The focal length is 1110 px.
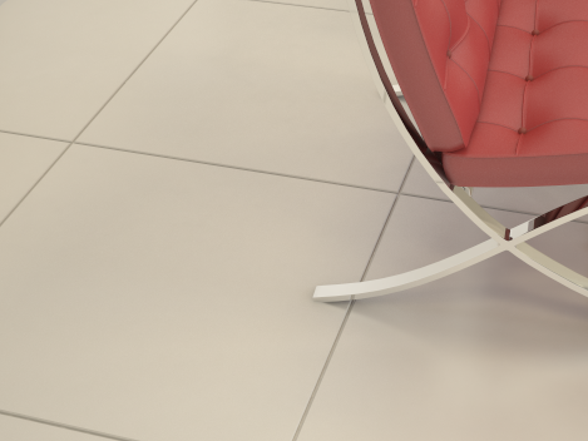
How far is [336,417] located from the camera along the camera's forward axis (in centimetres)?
169

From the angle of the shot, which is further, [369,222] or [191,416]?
[369,222]

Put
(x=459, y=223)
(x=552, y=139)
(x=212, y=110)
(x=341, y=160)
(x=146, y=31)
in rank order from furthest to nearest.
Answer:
(x=146, y=31)
(x=212, y=110)
(x=341, y=160)
(x=459, y=223)
(x=552, y=139)

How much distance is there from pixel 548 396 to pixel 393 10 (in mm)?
641

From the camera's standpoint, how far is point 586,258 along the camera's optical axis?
195 centimetres

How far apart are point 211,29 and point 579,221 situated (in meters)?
1.08

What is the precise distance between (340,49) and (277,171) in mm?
500

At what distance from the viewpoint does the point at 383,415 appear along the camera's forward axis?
1691mm

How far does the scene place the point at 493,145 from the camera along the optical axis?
1.66 meters

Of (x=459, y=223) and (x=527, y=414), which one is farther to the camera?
(x=459, y=223)

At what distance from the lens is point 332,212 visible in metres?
2.09

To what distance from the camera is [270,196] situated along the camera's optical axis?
2142mm

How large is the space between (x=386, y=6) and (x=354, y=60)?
1011 millimetres

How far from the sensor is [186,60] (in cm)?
257

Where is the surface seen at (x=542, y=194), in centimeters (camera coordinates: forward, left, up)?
(210, -47, 5)

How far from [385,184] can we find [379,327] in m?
0.40

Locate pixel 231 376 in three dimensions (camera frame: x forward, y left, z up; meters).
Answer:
(1.77, 0.10, -0.25)

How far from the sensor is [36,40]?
8.80ft

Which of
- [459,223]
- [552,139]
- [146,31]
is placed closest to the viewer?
[552,139]

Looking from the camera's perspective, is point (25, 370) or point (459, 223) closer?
point (25, 370)

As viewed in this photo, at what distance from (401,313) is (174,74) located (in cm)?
94

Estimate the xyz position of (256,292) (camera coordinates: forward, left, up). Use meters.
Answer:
(1.93, 0.06, -0.12)

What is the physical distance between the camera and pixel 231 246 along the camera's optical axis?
2027 mm
